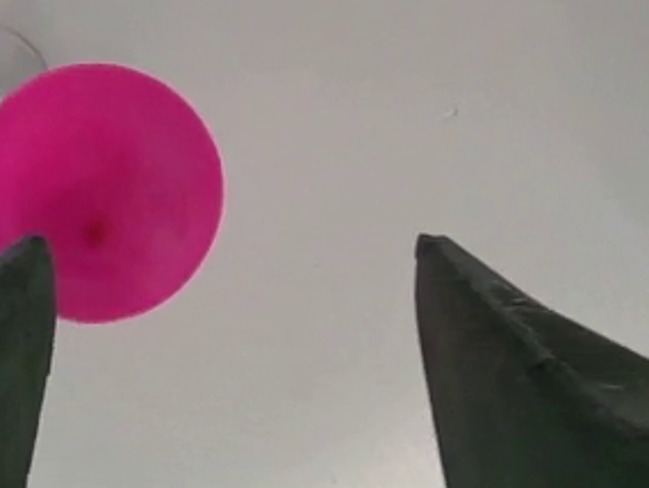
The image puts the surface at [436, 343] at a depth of fourteen centimetres.
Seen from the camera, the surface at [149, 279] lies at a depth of twenty-nine centimetres.
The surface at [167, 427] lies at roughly forty-four centimetres from the camera.
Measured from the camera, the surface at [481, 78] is fifty centimetres away.
